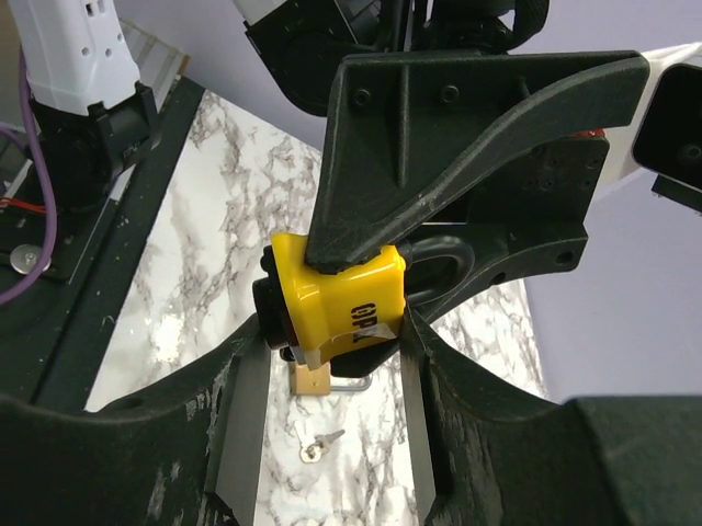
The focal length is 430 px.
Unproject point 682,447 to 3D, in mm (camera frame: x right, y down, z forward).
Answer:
(24, 13, 31)

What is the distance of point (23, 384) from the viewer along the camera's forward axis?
0.345m

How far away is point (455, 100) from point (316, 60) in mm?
113

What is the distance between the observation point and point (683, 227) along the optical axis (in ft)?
2.220

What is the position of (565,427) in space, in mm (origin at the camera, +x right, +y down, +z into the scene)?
(18, 14, 37)

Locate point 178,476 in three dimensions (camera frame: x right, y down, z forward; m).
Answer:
(-0.027, 0.032, 0.065)

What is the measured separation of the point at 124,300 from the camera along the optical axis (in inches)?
16.66

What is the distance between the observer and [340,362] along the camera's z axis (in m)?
0.143

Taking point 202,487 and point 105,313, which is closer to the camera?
point 202,487

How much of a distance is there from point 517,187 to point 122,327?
14.98 inches

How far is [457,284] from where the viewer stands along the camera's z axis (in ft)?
0.495

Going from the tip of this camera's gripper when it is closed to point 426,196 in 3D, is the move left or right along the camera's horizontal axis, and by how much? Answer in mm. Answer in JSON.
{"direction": "right", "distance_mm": 26}

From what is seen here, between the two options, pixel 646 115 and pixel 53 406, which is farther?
pixel 53 406

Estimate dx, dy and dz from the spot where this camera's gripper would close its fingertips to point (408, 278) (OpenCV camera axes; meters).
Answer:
(0.025, -0.015, 0.002)

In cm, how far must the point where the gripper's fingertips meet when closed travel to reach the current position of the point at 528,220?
9.7

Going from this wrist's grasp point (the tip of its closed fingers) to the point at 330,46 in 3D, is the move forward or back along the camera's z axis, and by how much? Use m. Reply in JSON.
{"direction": "forward", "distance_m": 0.074}

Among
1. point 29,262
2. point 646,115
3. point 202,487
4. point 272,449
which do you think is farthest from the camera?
point 272,449

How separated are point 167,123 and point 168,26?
14.7cm

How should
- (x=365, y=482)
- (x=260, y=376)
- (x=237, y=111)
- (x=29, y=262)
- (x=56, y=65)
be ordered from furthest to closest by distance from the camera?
(x=237, y=111)
(x=365, y=482)
(x=29, y=262)
(x=56, y=65)
(x=260, y=376)

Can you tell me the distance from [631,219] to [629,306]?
15.9cm

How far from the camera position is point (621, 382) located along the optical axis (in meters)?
0.681

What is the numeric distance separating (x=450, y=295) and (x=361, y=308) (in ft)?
0.167

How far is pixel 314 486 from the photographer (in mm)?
448

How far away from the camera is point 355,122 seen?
0.482 feet

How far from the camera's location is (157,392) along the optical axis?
8.1 centimetres

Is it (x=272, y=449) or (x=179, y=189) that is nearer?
(x=272, y=449)

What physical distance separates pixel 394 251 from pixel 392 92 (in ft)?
0.209
